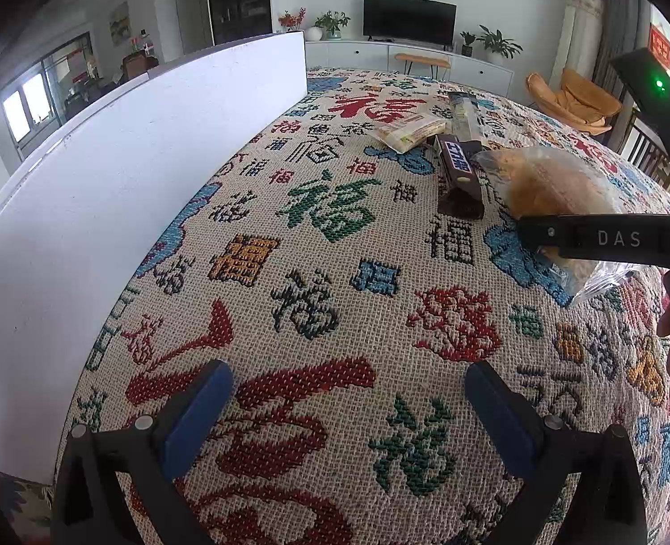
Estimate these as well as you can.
**Question:** Can you see whether the spot at <263, 255> or the spot at <308, 497> is farther from the camera? Answer in a sentence.
**Answer:** Out of the spot at <263, 255> and the spot at <308, 497>, the one further from the camera is the spot at <263, 255>.

**Question:** Is it the case that the spot at <394, 78> is closer to the camera than the spot at <158, 354>? Return a boolean.
**Answer:** False

**Question:** Say which is nearer to the lens: the spot at <390, 48> or the spot at <355, 86>. Answer in a sentence.
**Answer:** In this photo, of the spot at <390, 48> and the spot at <355, 86>, the one closer to the camera is the spot at <355, 86>.

**Question:** How far do you reckon the spot at <394, 78> is from the spot at <308, 497>? Answer in a sentence.
**Answer:** distance from the spot at <394, 78> to the spot at <308, 497> is roughly 56.3 cm

